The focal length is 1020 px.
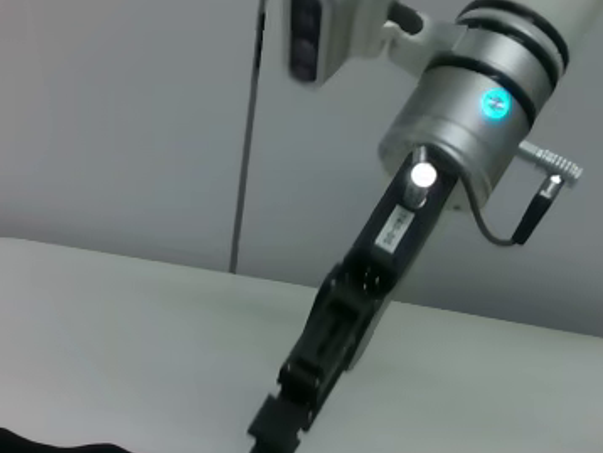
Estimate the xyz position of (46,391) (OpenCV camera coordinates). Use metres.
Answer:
(-0.137, 0.089, 0.543)

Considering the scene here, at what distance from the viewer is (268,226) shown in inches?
31.25

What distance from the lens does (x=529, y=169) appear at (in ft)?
2.505

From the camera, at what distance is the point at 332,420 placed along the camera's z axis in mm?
555

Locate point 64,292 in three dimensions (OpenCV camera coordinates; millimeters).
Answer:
(-162, 45, 694)

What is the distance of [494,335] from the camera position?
71.9 cm

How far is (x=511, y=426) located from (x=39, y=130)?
1.417ft

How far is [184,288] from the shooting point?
73.3 centimetres

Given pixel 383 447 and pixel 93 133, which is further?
pixel 93 133

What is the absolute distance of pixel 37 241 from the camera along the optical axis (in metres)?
0.797

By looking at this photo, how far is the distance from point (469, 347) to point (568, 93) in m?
0.199

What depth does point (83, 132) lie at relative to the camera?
79.4 centimetres

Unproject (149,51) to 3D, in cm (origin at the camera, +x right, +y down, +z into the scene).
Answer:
(-11.4, -13.1, 77.4)

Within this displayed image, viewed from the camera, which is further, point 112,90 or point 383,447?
point 112,90

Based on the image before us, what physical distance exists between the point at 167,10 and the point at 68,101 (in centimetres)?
10.5

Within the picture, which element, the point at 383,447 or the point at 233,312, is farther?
the point at 233,312

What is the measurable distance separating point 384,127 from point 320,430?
296mm

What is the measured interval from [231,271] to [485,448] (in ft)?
1.014

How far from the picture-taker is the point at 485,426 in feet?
1.878

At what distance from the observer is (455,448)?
54.2 centimetres

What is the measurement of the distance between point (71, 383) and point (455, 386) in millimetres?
230
